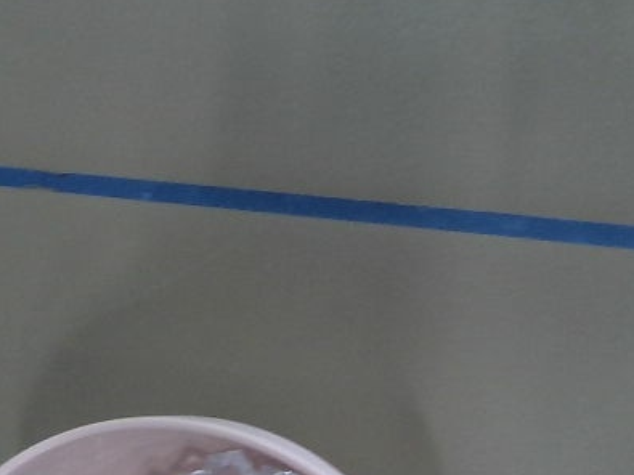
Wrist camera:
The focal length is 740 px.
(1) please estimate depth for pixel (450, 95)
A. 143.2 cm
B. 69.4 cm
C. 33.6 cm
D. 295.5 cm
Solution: C
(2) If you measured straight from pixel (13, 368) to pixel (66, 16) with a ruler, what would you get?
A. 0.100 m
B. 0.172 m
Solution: B
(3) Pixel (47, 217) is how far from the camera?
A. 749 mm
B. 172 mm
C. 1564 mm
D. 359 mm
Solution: D
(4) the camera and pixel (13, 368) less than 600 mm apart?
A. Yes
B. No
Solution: A
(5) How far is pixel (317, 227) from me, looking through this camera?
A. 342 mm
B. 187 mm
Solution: A
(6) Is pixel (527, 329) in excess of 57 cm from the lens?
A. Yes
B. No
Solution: B
